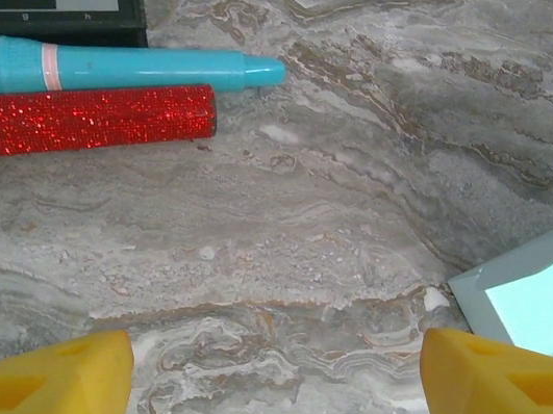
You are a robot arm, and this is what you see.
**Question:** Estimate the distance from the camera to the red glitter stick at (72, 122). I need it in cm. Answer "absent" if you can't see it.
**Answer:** 26.3

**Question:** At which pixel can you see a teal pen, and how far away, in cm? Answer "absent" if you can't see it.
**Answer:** (109, 63), 28.1cm

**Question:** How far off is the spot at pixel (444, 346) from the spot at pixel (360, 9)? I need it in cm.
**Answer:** 39.2

